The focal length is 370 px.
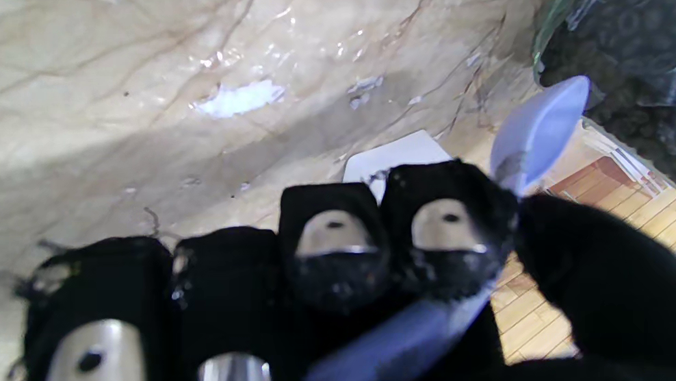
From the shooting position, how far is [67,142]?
10.4 centimetres

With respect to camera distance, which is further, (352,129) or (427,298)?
(352,129)

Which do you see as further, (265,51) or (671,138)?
(671,138)

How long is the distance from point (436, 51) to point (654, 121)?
10.8 centimetres

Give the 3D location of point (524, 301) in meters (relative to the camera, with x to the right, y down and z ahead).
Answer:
(0.303, 0.180, 0.632)

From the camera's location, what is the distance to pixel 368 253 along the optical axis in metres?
0.083

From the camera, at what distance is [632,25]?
0.176 metres

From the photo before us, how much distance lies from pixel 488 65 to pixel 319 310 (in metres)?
0.186

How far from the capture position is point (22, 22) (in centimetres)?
7.7

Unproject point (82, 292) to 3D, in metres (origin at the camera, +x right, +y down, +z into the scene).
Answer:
(-0.051, 0.020, 0.071)

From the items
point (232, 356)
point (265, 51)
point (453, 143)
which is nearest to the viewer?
point (232, 356)

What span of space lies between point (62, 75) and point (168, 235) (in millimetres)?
89

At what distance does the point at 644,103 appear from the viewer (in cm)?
18.2

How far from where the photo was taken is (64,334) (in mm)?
65

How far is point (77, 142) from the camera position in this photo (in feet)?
0.348

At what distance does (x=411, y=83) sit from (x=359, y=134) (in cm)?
3.5

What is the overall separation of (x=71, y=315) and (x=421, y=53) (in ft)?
0.523

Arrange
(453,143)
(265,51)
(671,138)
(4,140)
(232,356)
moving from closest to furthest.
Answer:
(232,356) → (4,140) → (265,51) → (671,138) → (453,143)

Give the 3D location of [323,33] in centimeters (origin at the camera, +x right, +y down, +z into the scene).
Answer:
(-0.5, -5.5, 12.9)

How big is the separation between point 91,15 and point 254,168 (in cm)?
8.8

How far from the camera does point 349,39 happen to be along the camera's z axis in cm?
13.8

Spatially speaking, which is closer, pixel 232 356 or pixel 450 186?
pixel 232 356

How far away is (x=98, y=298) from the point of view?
70 mm
